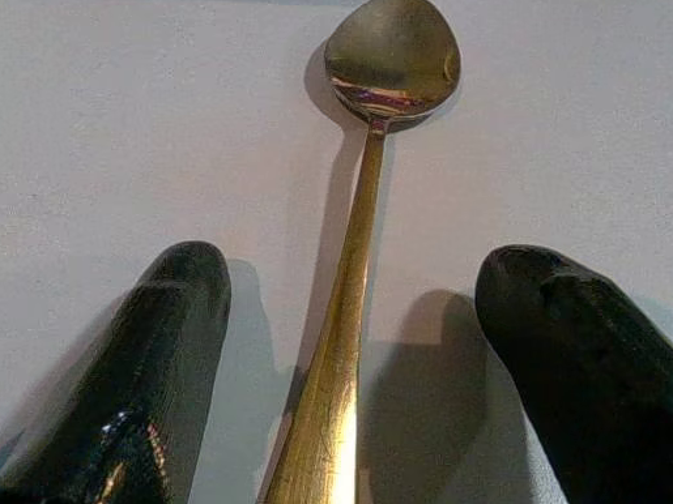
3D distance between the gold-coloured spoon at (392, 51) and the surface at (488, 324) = 84 mm
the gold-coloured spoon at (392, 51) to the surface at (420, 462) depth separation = 47 mm
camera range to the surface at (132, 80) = 145 mm
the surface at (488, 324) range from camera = 97 mm
